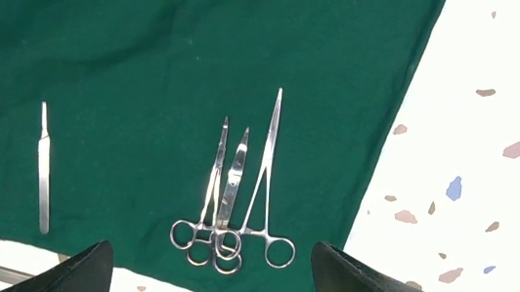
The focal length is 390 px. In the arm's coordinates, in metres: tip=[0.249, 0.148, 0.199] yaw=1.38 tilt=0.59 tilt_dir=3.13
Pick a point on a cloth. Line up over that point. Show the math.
Cloth: at (139, 54)
Where the gripper would land: (240, 161)
Gap right in the picture ≈ -0.082 m
Gap up in the picture ≈ 0.086 m
Picture right, in the arm's axes = (cos(yaw), sin(yaw)) = (cos(1.38), sin(1.38)) = (0.190, 0.982)
Picture up, in the arm's axes = (-sin(yaw), cos(yaw)) = (-0.982, 0.190)
Move = gap right × picture right + gap up × picture up = -0.082 × (0.190, 0.982) + 0.086 × (-0.982, 0.190) = (-0.100, -0.064) m
Goal = tip + move = (0.249, 0.148) + (-0.100, -0.064) = (0.149, 0.084) m
Length of the move = √((-0.100)² + (-0.064)²) = 0.119 m
Lined up already (within 0.02 m)? 0.119 ≥ 0.02, so no
